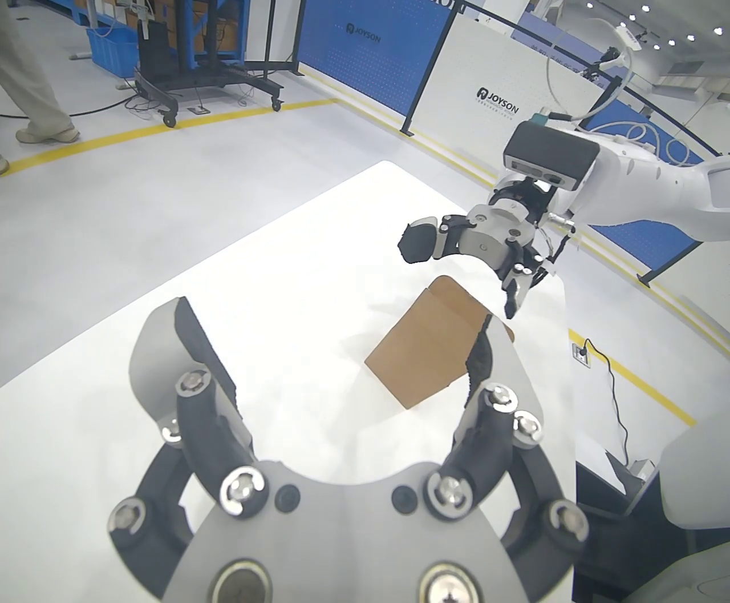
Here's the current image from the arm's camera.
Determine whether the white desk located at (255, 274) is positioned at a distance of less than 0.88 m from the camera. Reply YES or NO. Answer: YES
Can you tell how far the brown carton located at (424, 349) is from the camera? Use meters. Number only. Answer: 0.285
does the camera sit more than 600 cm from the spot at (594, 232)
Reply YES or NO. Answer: NO
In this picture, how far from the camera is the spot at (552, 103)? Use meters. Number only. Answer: 2.200
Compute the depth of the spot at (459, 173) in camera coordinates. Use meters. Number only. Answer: 2.690
